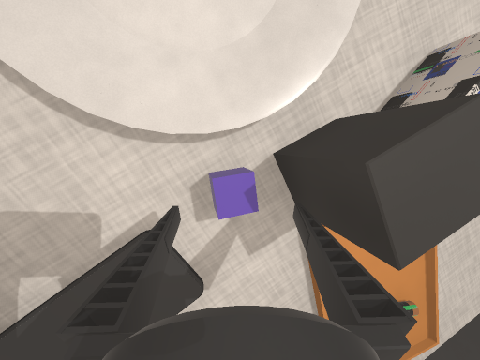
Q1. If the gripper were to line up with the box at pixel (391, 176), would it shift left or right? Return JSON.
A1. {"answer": "right"}

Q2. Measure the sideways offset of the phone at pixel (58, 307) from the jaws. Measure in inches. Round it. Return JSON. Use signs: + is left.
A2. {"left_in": 5}

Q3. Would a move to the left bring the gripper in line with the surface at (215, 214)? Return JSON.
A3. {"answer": true}

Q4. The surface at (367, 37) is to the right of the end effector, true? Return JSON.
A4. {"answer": true}

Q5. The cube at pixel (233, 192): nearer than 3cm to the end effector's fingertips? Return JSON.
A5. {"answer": true}

